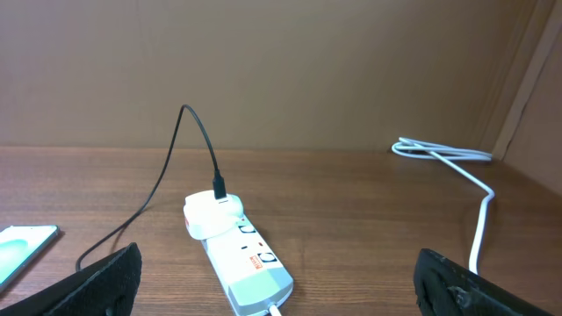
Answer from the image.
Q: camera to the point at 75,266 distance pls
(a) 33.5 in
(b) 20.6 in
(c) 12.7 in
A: c
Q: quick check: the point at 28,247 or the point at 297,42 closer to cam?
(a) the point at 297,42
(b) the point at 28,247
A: b
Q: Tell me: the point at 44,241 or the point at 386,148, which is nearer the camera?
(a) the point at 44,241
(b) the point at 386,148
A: a
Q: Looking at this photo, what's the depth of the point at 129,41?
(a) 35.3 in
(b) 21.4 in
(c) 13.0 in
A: b
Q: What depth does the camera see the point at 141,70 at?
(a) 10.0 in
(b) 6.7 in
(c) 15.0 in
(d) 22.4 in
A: d
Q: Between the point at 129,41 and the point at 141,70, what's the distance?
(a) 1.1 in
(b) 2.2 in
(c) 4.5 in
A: b
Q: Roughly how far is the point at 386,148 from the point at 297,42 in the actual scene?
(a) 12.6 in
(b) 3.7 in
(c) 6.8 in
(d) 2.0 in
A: a
